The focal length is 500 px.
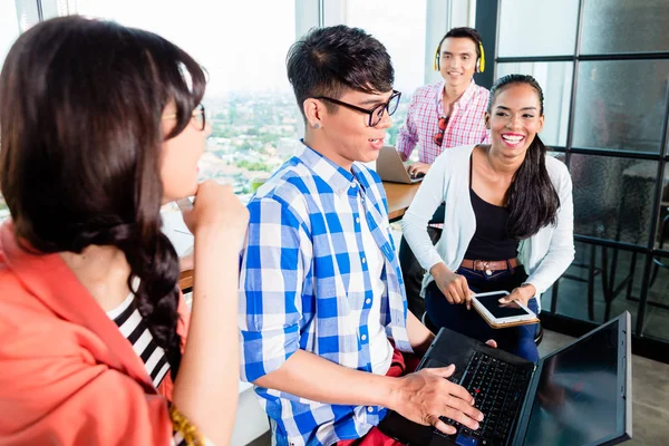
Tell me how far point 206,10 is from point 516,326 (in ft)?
5.10

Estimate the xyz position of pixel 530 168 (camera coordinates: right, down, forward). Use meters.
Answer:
(0.73, -0.20, 1.86)

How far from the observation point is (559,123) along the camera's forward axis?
8.66ft

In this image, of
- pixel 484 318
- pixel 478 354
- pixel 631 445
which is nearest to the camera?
pixel 478 354

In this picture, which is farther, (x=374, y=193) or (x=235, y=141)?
(x=235, y=141)

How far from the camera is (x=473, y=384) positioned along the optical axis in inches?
43.7

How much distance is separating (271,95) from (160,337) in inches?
63.7

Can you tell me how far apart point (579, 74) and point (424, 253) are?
4.74 ft

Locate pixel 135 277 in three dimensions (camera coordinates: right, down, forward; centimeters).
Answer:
(-30, 8, 74)

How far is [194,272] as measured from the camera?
679mm

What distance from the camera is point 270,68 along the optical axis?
86.8 inches

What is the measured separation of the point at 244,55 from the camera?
206 cm

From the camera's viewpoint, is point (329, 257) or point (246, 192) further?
point (246, 192)

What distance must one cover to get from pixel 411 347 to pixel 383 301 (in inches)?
7.4

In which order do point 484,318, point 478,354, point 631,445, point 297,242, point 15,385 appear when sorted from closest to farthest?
point 15,385 < point 297,242 < point 478,354 < point 484,318 < point 631,445

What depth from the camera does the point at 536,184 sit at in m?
1.84

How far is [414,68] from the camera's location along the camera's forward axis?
321 cm

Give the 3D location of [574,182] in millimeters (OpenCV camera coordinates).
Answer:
(1288, -218, 2662)

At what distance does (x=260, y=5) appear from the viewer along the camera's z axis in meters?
2.10

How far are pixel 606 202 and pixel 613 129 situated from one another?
1.22ft

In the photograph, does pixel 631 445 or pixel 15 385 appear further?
pixel 631 445

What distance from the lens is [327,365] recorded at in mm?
1020

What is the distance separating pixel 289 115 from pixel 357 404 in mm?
1600
